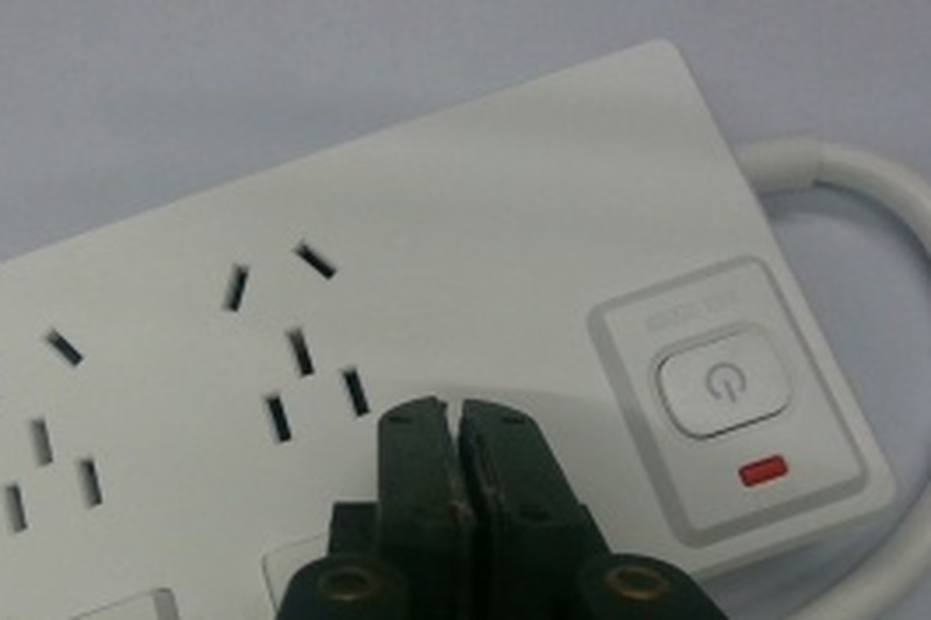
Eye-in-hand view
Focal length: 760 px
Question: Would the centre of the photo get closer to the power switch @ 722,380 if the power switch @ 722,380 were nudged slightly leftward?
Answer: yes

Question: Relative to the red switch @ 764,471, is the camera's pointing error a leftward one?
Answer: yes

Question: Which way should the camera turn, left or right, for the red switch @ 764,471 to still be visible after whatever is at the centre of the current view has left the frame?
Answer: right

Question: To grab the power switch @ 722,380, should the gripper move toward the right or left side of the image?
Answer: right

